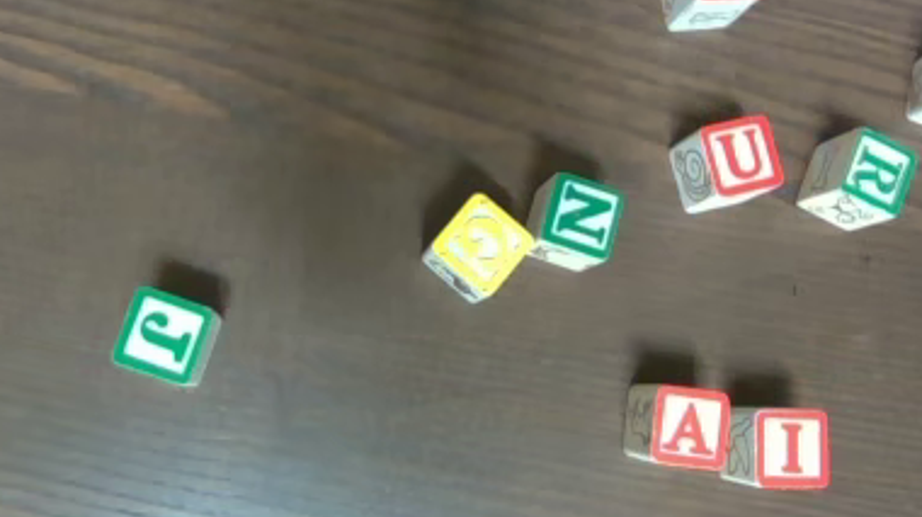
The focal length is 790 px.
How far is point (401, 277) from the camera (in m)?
0.331
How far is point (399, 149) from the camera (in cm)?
33.6
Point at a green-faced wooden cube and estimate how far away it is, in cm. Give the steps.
Position in the image: (173, 326)
Edge pixels: (125, 323), (211, 352)
Span in the image = √((211 - 125)² + (352 - 323)²) = 91 px
Real span ≈ 3.2 cm
Depth = focal length · real span / span in the image = 790 · 3.2 / 91 = 27.8 cm
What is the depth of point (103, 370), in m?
0.316
